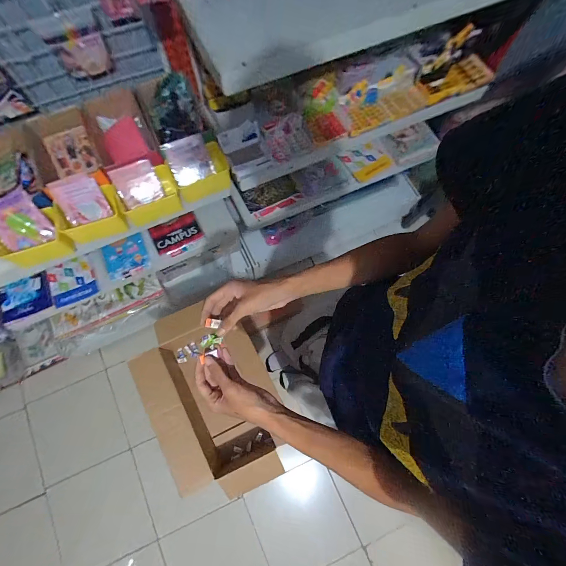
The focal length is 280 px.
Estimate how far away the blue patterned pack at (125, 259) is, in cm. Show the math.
Edge pixels: (104, 266), (146, 248)
True size ~ 16.7 cm
Size in the image = sqrt((146 - 104)**2 + (266 - 248)**2) = 46 px
Distance from the camera = focal length * true size / size in the image = 280 * 16.7 / 46 = 101.7 cm
